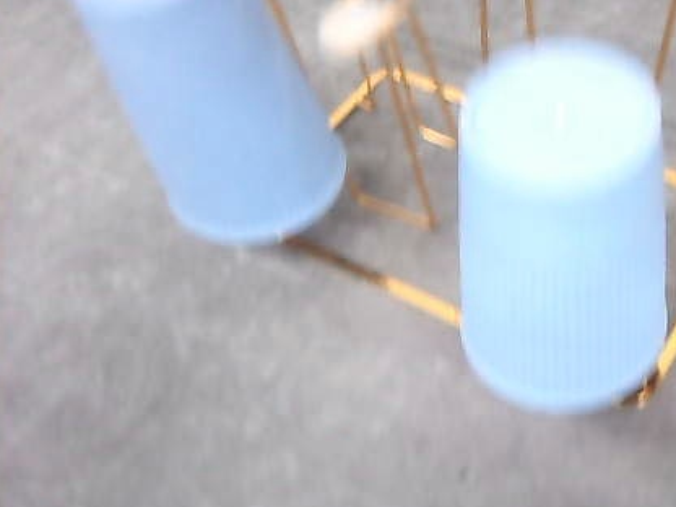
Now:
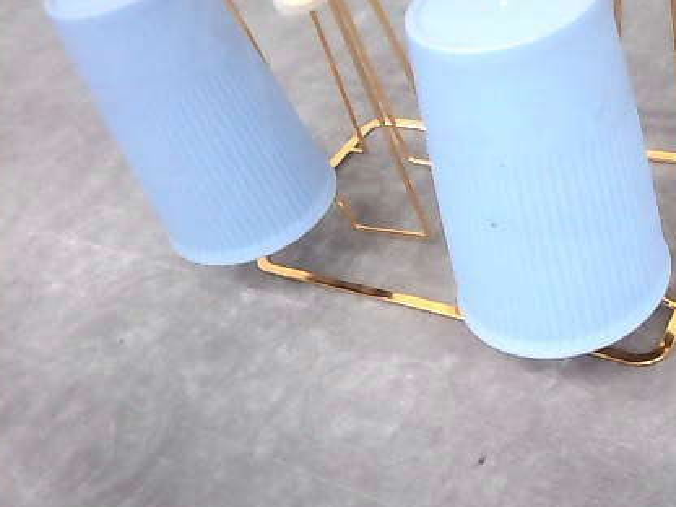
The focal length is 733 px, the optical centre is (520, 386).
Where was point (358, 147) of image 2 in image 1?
[366, 99]
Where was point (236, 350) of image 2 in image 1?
[229, 313]
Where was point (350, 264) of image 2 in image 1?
[349, 238]
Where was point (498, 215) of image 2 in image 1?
[520, 294]
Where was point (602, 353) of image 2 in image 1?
hidden
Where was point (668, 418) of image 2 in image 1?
[640, 462]
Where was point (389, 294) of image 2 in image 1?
[388, 281]
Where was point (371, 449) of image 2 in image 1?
[359, 445]
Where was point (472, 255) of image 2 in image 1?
[487, 314]
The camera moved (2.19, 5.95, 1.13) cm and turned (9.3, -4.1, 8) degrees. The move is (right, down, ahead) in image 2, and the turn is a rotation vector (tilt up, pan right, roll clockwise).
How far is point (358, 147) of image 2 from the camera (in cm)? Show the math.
Match in image 1: (366, 99)
Lens distortion: small
Without the rotation = (366, 99) rotated by (-9.3, 4.1, -8) degrees = (398, 250)
Parallax in y = 250 - 147 = 103 px
Pixels from centre = 250 - 386 = -136 px
Depth = (focal length * move down - pixels from centre * move ahead) / parallax = (733 * 5.95 - (-136) * 1.13) / 103 = (4361.35 - (-153.68)) / 103 = 4515.03 / 103 = 43.8 cm
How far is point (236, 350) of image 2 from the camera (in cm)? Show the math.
Match in image 1: (229, 313)
Lens distortion: small
Without the rotation = (229, 313) rotated by (-9.3, 4.1, -8) degrees = (289, 469)
Parallax in y = 469 - 350 = 119 px
Pixels from centre = 469 - 386 = 83 px
Depth = (focal length * move down - pixels from centre * move ahead) / parallax = (733 * 5.95 - 83 * 1.13) / 119 = (4361.35 - 93.79) / 119 = 4267.56 / 119 = 35.9 cm
